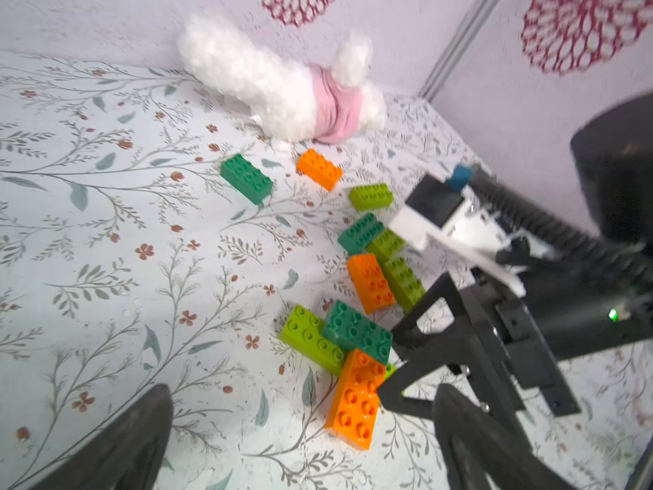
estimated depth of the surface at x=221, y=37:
30 cm
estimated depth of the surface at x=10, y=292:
20 cm
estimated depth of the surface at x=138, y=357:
21 cm
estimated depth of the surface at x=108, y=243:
25 cm
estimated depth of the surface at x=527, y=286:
19 cm
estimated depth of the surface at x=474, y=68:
69 cm
